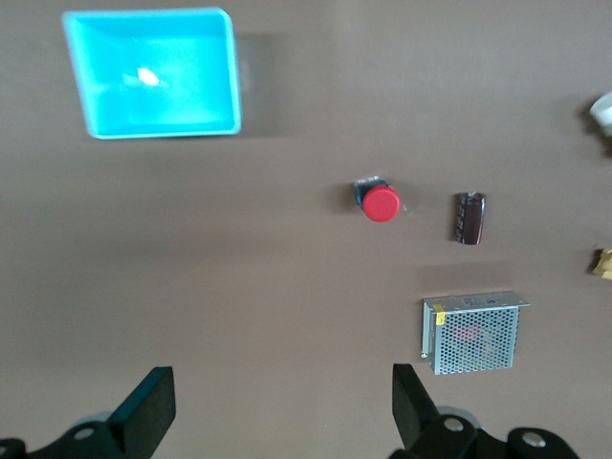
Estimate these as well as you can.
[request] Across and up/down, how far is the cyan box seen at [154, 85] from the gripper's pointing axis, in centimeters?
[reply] It's 16.3 centimeters left and 20.5 centimeters up.
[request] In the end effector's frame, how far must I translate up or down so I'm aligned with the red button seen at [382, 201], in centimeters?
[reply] It's 7.6 centimeters up in the gripper's frame.
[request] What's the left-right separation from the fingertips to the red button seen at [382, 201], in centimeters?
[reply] Just about 8.6 centimeters right.
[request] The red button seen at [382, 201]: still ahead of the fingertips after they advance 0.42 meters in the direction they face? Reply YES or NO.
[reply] NO
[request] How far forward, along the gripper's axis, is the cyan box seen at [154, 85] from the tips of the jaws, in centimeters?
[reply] Looks like 26.5 centimeters.
